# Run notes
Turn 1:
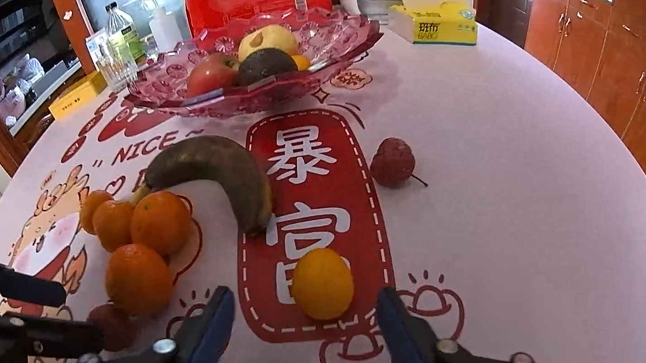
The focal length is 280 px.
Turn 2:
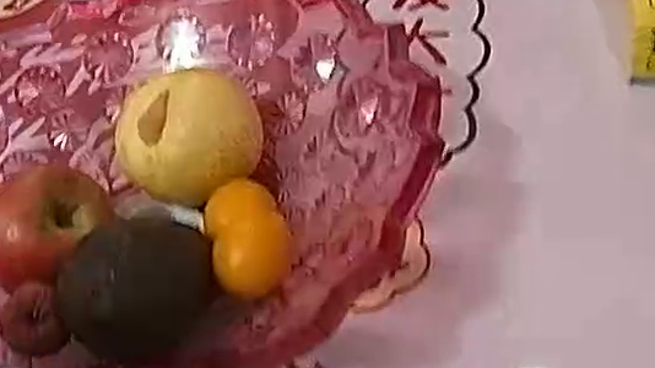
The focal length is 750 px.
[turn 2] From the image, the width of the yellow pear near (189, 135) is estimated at 2.7 inches.
